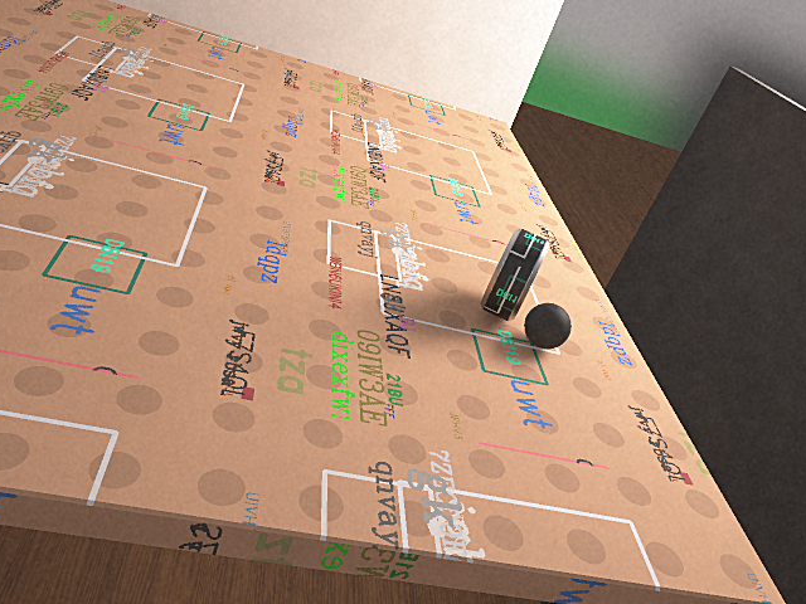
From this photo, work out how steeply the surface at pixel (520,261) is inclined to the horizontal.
47 degrees.

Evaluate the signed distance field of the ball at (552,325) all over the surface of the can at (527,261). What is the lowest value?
0.9 cm.

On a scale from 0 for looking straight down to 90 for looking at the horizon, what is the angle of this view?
60 degrees.

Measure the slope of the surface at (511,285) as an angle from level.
78 degrees.

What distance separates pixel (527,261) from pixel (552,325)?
6.2 cm.

